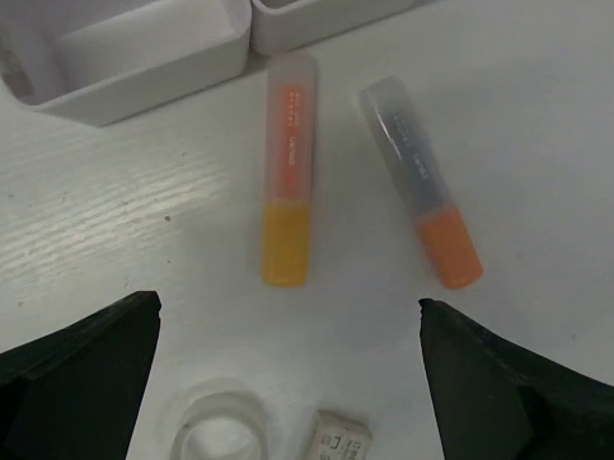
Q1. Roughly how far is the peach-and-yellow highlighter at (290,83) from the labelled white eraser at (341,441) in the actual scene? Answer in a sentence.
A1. The distance is about 19.0 centimeters.

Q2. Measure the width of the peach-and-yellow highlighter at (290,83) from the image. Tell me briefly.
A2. Looks like 2.2 centimeters.

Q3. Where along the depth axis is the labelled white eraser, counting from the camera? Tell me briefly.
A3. Approximately 27.0 centimeters.

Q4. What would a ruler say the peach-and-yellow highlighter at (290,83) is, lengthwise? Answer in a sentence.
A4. That's around 11.6 centimeters.

